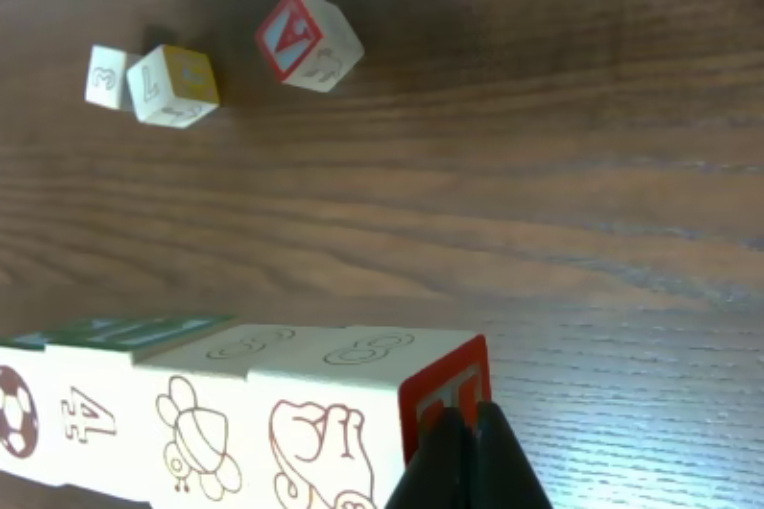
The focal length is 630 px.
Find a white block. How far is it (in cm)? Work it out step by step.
Location: (311, 47)
Endpoints: (274, 12), (343, 75)
Size in pixels = sqrt((343 - 274)**2 + (75 - 12)**2) = 93 px
Actual size ~ 4.0 cm
Distance from the camera = focal length * actual size / size in pixels = 630 * 4.0 / 93 = 27.1 cm
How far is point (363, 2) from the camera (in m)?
0.28
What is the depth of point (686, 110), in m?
0.22
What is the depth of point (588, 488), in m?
0.24
